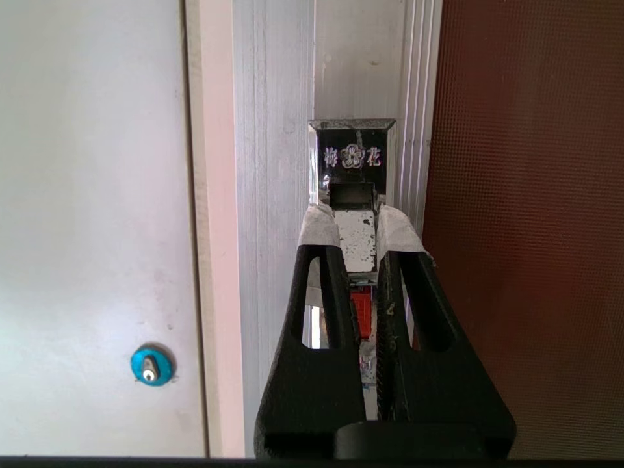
**Question:** closer one? the surface at [519, 359] / the surface at [102, 345]
Reply in plain English.
**Answer:** The surface at [519, 359] is closer.

**Question:** How far do you reckon the surface at [449, 253] is from the surface at [519, 359] in inches? Reply in plain English.
**Answer:** Roughly 4.9 in in a straight line.

**Question:** distance from camera to the surface at [101, 360] in inches? Reply in plain English.
**Answer:** I'd estimate 18.2 in.

**Question:** How far is the surface at [17, 245] from where the picture was taken in inches? Reply in plain English.
**Answer:** The surface at [17, 245] sits about 17.1 in away.

**Question:** So how far away from us is the surface at [509, 383] in this picture in inches? Reply in plain English.
**Answer:** Approximately 15.2 in.

**Question:** how far apart the surface at [215, 263] and the surface at [102, 345]
Measure in inches. Reply in plain English.
**Answer:** Around 6.7 in.

**Question:** ok so the surface at [215, 263] and the surface at [449, 253], which one is further away from the camera in this shot
Reply in plain English.
**Answer:** I think the surface at [215, 263].

**Question:** How far do you reckon the surface at [509, 383] is from the surface at [17, 245] in inches? Reply in plain English.
**Answer:** Just about 19.8 in.

